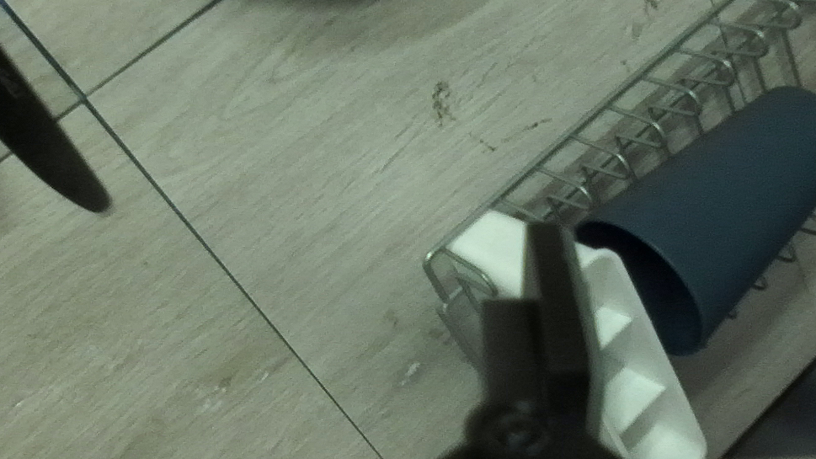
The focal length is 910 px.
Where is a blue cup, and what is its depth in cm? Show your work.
Location: (726, 199)
Endpoints: (685, 147), (775, 258)
Size in the image = √((775 - 685)² + (258 - 147)²) = 143 px
Real size ≈ 7.3 cm
Distance = focal length · real size / size in the image = 910 · 7.3 / 143 = 46.5 cm
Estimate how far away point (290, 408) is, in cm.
45.7
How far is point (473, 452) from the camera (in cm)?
10.6
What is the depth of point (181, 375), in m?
0.42
